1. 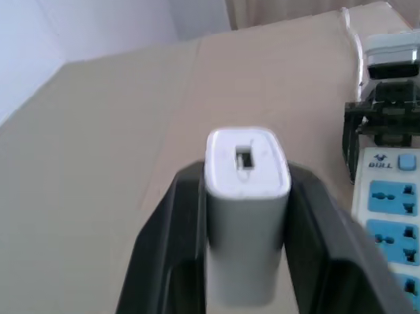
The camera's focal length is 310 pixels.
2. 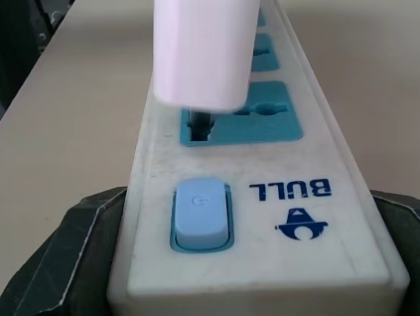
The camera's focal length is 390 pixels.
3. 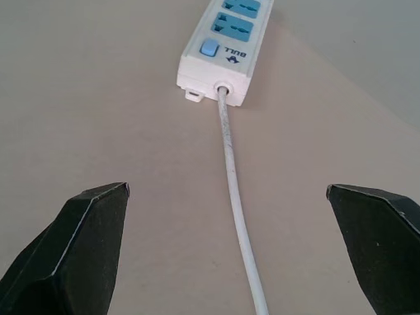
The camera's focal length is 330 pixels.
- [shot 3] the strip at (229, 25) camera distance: 28.5 centimeters
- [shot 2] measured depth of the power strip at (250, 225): 7.7 centimeters
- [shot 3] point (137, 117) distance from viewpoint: 27.4 centimeters
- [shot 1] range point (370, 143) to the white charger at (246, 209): 28.0 centimeters
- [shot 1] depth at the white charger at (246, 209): 7.6 centimeters
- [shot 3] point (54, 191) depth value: 21.9 centimeters
